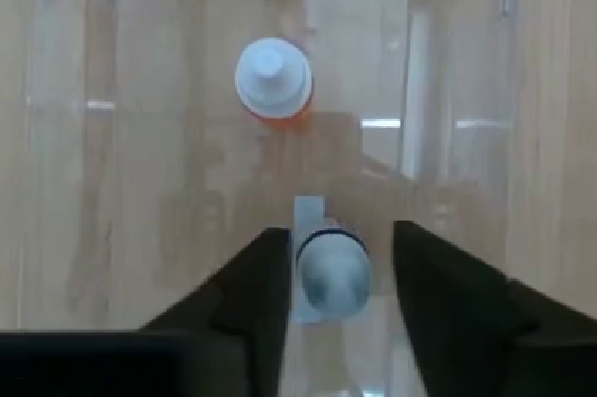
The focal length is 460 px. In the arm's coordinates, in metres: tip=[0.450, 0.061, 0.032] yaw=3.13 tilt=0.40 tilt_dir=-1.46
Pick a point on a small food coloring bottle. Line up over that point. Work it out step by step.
Small food coloring bottle: at (331, 274)
Where the gripper would land: (342, 238)
Offset right in the image: about -0.003 m
Offset up in the image: about -0.007 m
Image right, in the arm's axes = (cos(yaw), sin(yaw)) = (cos(3.13), sin(3.13)) = (-1.000, 0.012)
Image up, in the arm's axes = (-sin(yaw), cos(yaw)) = (-0.012, -1.000)
Move = offset right * image right + offset up * image up = -0.003 * (-1.000, 0.012) + (-0.007) * (-0.012, -1.000) = (0.003, 0.007) m
Goal = tip + move = (0.450, 0.061) + (0.003, 0.007) = (0.453, 0.068) m
Length of the move = sqrt(0.003^2 + 0.007^2) = 0.008 m
Lined up already (within 0.02 m)? 0.008 < 0.02, so yes
